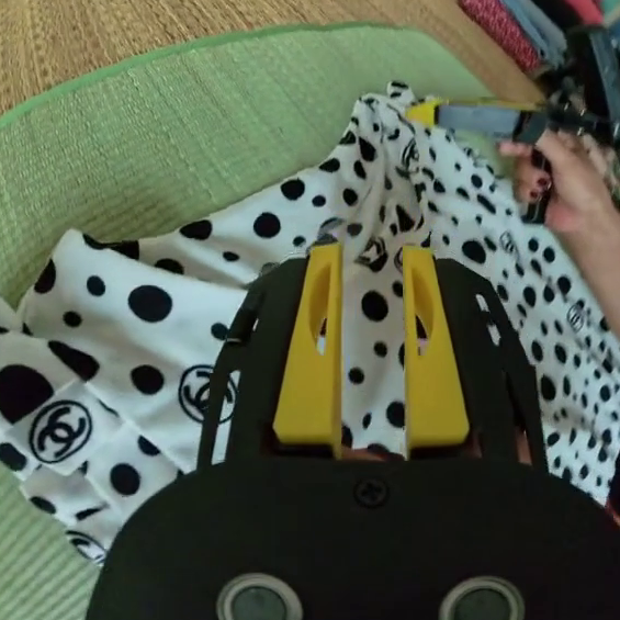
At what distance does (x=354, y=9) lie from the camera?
320mm

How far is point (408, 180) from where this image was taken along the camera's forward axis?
250mm

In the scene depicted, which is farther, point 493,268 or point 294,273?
point 493,268

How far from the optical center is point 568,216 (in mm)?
229

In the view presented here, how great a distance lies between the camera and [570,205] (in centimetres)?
22.0

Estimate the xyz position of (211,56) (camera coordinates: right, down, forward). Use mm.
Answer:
(-101, -218, 211)

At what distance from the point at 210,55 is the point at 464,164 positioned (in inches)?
11.23

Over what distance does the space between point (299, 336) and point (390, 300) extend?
13.4 cm

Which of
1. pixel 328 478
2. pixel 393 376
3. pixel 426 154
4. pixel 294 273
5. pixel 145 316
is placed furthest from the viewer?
pixel 426 154

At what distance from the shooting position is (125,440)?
0.445 ft

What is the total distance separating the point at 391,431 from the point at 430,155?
25.7 cm

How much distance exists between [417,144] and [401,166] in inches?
1.53

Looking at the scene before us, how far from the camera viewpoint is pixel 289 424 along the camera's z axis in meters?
0.07

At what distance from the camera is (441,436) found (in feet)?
0.20

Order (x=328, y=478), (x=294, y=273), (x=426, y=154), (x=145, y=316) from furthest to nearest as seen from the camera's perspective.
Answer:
(x=426, y=154) > (x=145, y=316) > (x=294, y=273) > (x=328, y=478)

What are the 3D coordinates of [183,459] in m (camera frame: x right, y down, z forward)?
(-0.067, 0.078, 0.147)

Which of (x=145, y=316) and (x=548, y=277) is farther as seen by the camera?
(x=548, y=277)

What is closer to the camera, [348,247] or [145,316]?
[145,316]

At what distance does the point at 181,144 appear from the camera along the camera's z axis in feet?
0.62

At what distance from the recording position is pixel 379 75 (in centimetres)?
28.8

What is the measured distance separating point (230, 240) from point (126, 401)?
0.350 ft

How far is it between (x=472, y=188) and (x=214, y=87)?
0.27 metres

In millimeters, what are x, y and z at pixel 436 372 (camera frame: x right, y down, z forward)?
(31, 17, 74)
